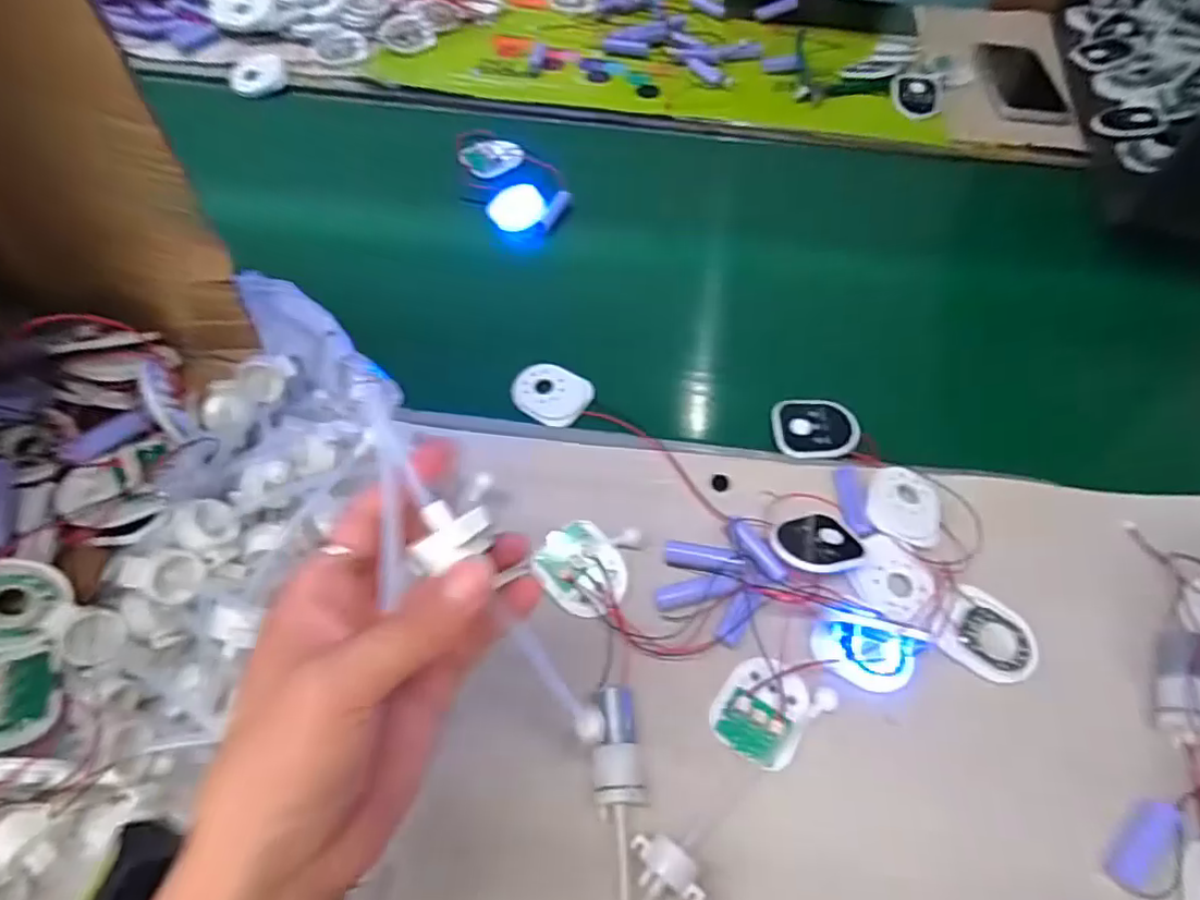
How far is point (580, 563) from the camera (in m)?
0.40
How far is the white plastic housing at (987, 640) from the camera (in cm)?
39.2
